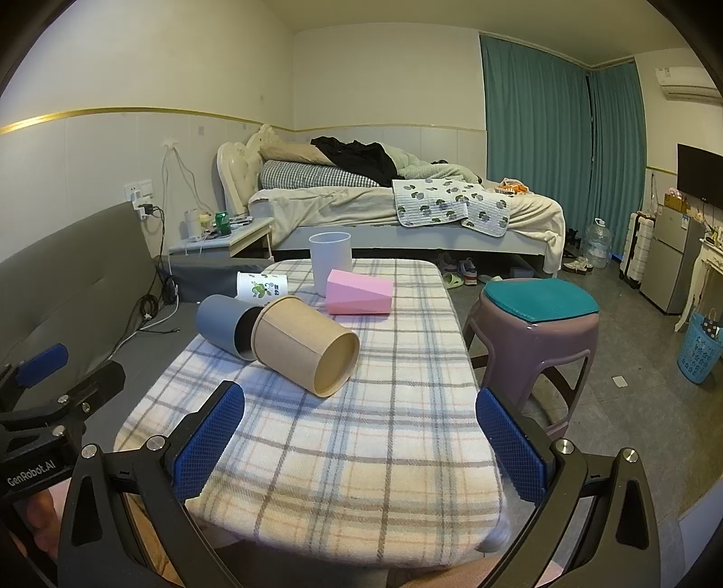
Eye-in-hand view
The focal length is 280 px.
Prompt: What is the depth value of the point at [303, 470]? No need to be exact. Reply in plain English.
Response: The distance between the lens and the point at [303, 470] is 20 centimeters.

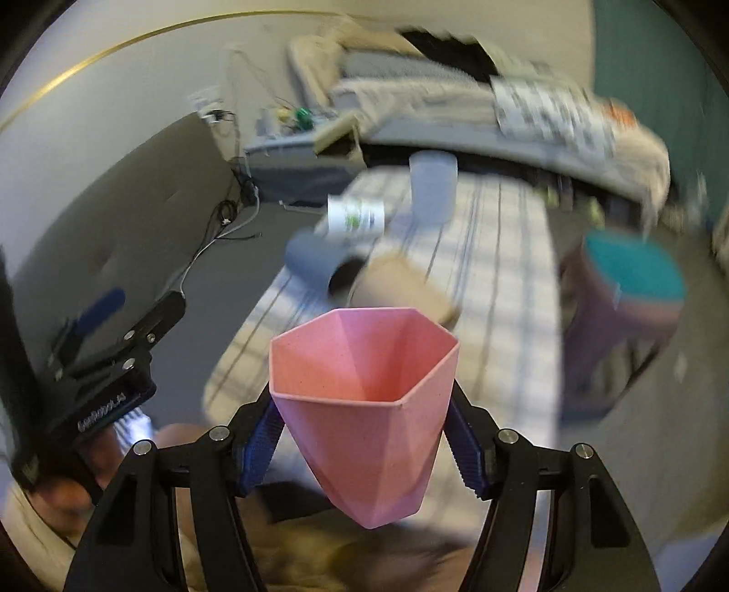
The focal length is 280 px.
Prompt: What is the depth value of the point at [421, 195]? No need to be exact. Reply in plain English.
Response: The distance between the lens and the point at [421, 195] is 39 centimeters.

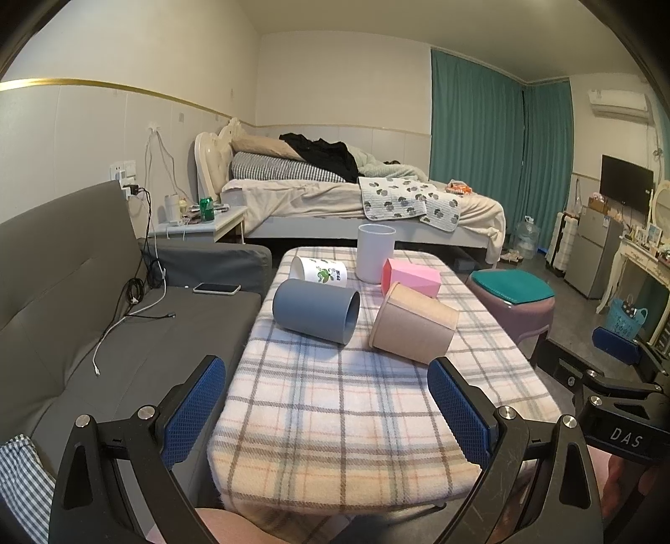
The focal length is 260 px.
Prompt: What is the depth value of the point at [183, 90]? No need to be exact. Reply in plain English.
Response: The distance between the lens and the point at [183, 90] is 102 centimeters.

